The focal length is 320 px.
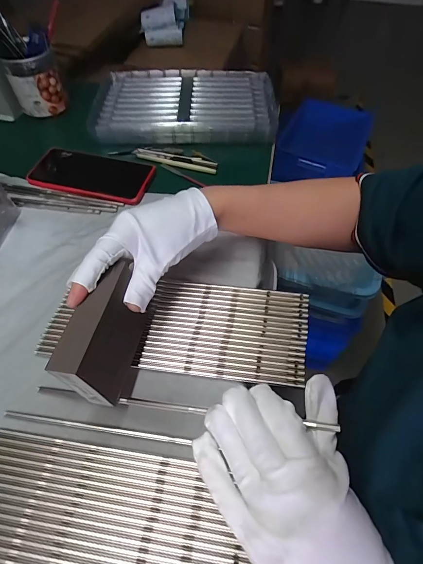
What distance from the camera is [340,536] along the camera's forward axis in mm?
182

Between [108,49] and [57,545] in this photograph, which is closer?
[57,545]

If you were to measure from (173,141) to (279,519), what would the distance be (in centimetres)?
46.6

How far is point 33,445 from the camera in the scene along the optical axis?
0.268 metres

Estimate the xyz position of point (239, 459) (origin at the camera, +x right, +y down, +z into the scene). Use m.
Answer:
(0.019, 0.119, 0.217)

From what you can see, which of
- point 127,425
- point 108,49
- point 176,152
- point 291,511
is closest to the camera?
point 291,511

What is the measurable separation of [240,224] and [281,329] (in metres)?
0.112

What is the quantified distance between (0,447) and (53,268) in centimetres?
17.9

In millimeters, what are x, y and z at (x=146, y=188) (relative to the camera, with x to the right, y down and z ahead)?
(-90, -129, 447)

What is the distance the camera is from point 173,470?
258 millimetres

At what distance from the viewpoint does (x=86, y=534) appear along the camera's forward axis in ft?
0.774

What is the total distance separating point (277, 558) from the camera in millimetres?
184

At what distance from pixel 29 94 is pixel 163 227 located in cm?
38.4

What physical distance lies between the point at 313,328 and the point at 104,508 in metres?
0.732

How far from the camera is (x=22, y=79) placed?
0.462 meters

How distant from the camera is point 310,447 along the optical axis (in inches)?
8.13

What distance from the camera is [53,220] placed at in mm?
409

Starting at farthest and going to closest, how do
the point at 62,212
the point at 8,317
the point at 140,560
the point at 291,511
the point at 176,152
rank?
the point at 176,152
the point at 62,212
the point at 8,317
the point at 140,560
the point at 291,511

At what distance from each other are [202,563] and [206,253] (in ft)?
0.903

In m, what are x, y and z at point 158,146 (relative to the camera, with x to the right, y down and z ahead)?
(-0.079, -0.204, 0.486)

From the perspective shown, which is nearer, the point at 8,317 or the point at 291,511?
the point at 291,511

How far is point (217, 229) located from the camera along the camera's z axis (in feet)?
0.983

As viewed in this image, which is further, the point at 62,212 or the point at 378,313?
the point at 378,313
